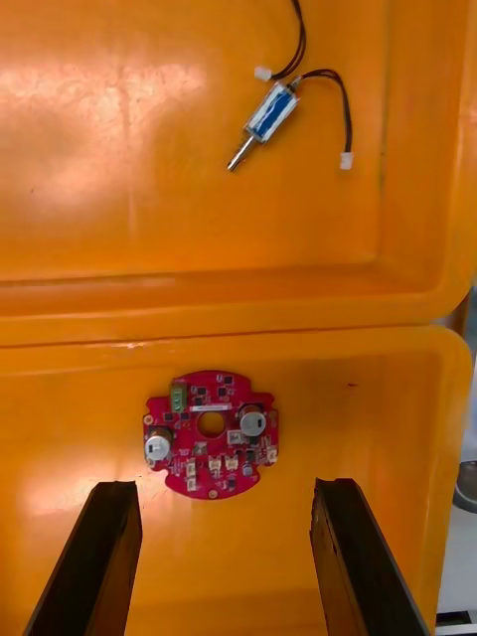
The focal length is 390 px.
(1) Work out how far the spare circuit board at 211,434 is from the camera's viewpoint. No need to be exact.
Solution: Around 27 centimetres.
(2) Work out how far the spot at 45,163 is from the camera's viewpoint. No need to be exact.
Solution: Around 23 centimetres.
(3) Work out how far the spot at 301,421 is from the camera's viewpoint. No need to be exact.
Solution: Around 28 centimetres.
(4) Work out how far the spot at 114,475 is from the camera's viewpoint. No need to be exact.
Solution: Around 28 centimetres.
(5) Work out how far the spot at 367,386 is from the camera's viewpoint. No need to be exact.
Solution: Around 27 centimetres.
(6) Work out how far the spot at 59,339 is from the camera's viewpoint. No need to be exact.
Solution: Around 19 centimetres.
